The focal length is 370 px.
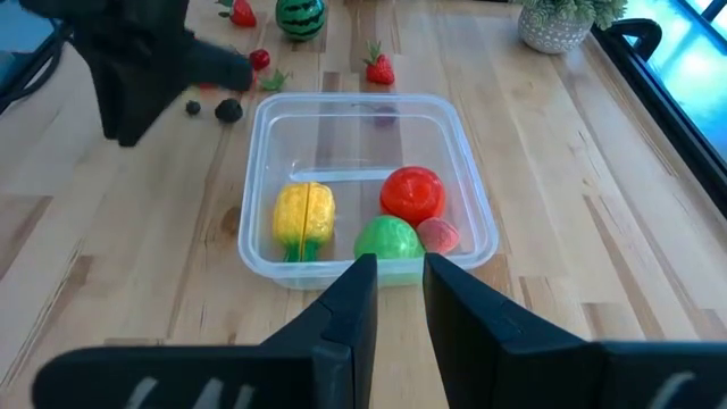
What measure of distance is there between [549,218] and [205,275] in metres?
0.30

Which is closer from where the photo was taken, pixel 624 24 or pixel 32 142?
pixel 32 142

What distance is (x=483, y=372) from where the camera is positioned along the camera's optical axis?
0.207ft

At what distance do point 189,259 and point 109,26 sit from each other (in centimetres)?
16.0

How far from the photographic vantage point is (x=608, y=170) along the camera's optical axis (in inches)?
15.09

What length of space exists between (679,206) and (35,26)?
2.386ft

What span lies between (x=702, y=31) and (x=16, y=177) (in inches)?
159.13

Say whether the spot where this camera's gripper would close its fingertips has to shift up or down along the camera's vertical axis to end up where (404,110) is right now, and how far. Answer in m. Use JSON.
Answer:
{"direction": "up", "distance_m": 0.103}

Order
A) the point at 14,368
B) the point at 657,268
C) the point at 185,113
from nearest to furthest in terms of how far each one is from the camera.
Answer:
the point at 14,368 → the point at 657,268 → the point at 185,113

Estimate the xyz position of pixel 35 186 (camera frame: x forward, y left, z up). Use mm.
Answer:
(299, 274, 17)

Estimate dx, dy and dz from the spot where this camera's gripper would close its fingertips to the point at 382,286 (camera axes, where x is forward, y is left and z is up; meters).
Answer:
(0.172, 0.001, -0.042)

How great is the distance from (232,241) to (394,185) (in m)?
0.14

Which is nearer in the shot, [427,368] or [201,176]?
[427,368]

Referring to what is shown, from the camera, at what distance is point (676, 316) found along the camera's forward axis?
0.29 metres

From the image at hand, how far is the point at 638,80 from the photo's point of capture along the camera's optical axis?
473mm

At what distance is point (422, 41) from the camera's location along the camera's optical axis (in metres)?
0.49

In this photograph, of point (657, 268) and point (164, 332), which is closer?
point (164, 332)

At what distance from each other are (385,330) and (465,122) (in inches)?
9.78

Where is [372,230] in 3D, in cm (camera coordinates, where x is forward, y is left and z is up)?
(26.5, -0.2, -1.6)

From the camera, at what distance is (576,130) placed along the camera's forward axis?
16.47 inches

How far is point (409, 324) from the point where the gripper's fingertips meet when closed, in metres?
0.17

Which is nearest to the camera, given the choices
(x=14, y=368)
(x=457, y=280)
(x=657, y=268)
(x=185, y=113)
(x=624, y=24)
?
(x=457, y=280)

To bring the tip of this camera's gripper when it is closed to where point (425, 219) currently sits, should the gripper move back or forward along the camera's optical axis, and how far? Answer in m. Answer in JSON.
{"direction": "forward", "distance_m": 0.180}

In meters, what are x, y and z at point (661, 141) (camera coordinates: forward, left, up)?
(0.420, -0.336, 0.076)

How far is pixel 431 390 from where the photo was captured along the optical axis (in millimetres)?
244

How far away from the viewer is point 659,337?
0.28 meters

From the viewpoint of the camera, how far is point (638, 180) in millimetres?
381
